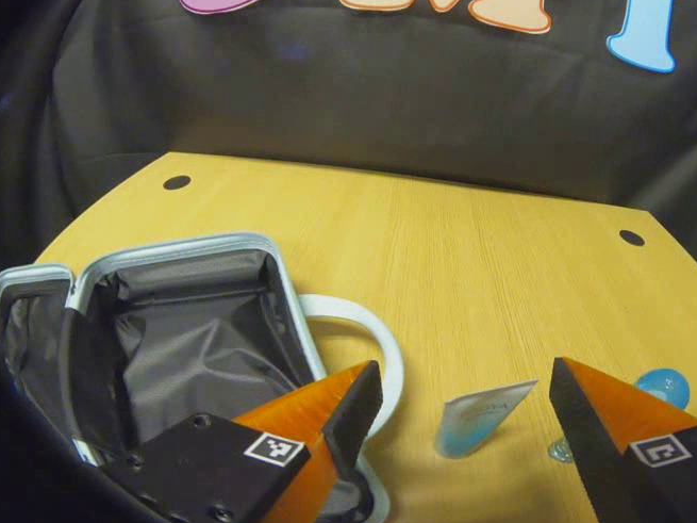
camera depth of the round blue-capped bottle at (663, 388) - 11 centimetres.
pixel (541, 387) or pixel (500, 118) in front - Pixel (541, 387).
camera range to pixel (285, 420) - 10 centimetres.
